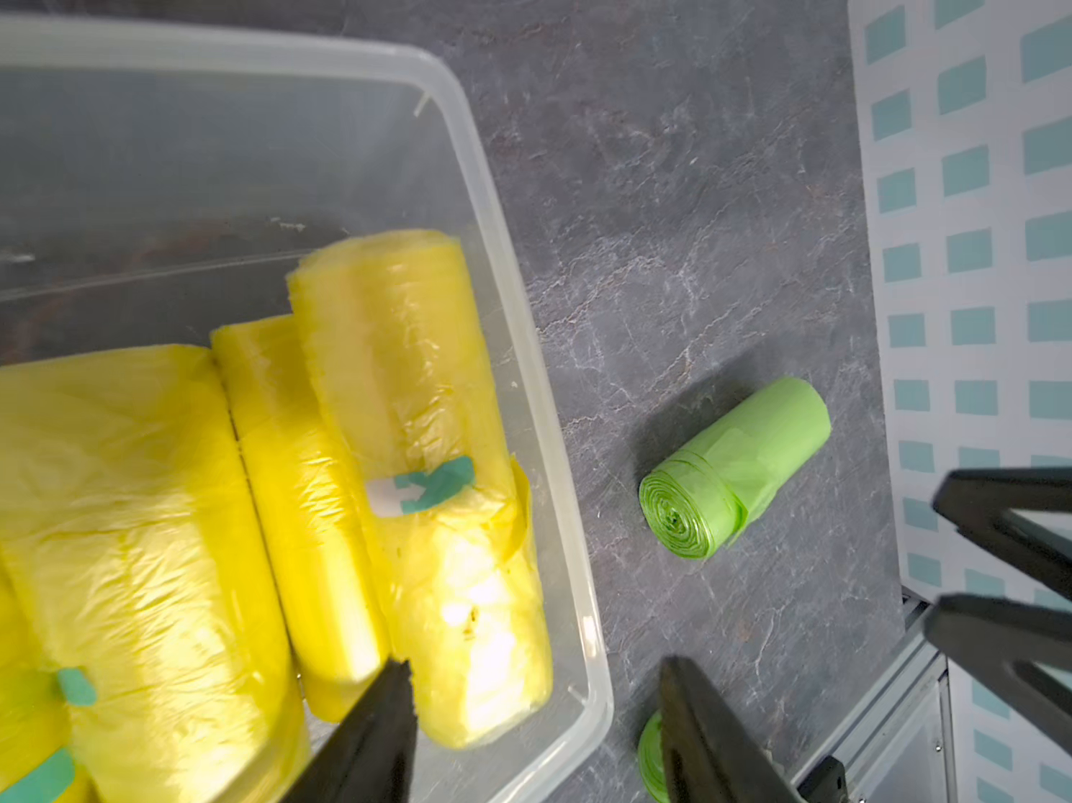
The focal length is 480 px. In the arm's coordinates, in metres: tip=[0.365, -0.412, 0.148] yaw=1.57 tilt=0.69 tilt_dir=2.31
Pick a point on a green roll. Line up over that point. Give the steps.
Green roll: pixel (713, 487)
Going straight down, the gripper lands at: (444, 610)
Gap right in the image ≈ 0.163 m
Gap up in the image ≈ 0.014 m
Image right, in the arm's axes = (cos(yaw), sin(yaw)) = (cos(1.57), sin(1.57)) = (0.001, 1.000)
Image up, in the arm's axes = (-sin(yaw), cos(yaw)) = (-1.000, 0.001)
Move = gap right × image right + gap up × image up = 0.163 × (0.001, 1.000) + 0.014 × (-1.000, 0.001) = (-0.014, 0.163) m
New position = tip + move = (0.365, -0.412) + (-0.014, 0.163) = (0.351, -0.249) m
Distance to move = √((-0.014)² + 0.163²) = 0.164 m
Lined up to begin with (within 0.02 m)? 0.164 ≥ 0.02, so no
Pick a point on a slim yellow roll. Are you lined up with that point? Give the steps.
Slim yellow roll: pixel (305, 487)
Going straight down, the gripper lands at: (444, 610)
Gap right in the image ≈ -0.031 m
Gap up in the image ≈ 0.030 m
Image right, in the arm's axes = (cos(yaw), sin(yaw)) = (cos(1.57), sin(1.57)) = (0.001, 1.000)
Image up, in the arm's axes = (-sin(yaw), cos(yaw)) = (-1.000, 0.001)
Move = gap right × image right + gap up × image up = -0.031 × (0.001, 1.000) + 0.030 × (-1.000, 0.001) = (-0.030, -0.031) m
New position = tip + move = (0.365, -0.412) + (-0.030, -0.031) = (0.335, -0.443) m
Distance to move = √((-0.030)² + (-0.031)²) = 0.043 m
Lined up (within 0.02 m)? 0.043 ≥ 0.02, so no
